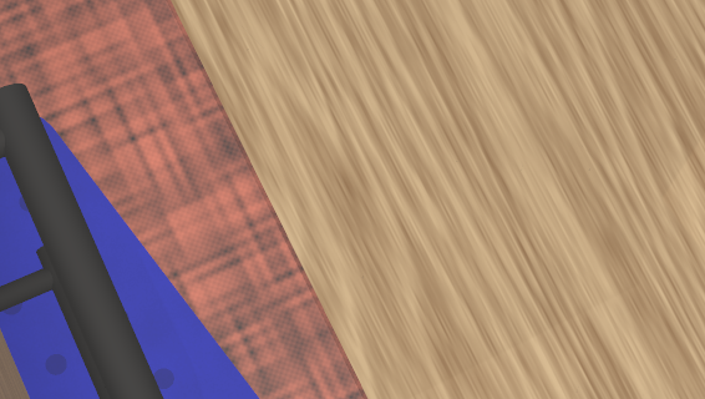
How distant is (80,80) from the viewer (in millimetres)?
631

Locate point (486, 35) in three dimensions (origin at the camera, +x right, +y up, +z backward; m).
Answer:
(0.131, 0.160, -1.517)

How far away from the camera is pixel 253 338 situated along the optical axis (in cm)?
61.2

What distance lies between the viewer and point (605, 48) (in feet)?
5.006

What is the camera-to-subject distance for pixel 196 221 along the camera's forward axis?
621 millimetres

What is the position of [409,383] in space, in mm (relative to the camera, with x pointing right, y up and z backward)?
(52, -170, -1429)

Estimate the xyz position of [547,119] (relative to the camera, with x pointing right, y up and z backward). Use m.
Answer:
(0.189, 0.078, -1.503)

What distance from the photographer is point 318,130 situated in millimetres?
1479

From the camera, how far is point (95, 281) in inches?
13.94

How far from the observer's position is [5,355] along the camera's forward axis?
54.9 centimetres

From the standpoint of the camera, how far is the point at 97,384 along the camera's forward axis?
0.511 metres

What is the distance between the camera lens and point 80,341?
0.513 metres
